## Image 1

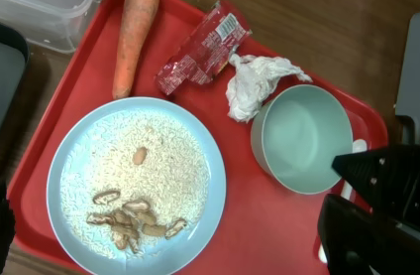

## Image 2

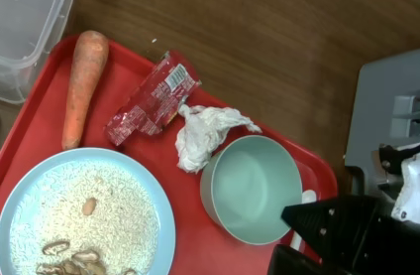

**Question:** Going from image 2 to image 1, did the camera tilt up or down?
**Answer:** Down.

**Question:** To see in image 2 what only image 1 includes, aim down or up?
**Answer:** Down.

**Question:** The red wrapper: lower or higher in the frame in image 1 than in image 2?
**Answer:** Higher.

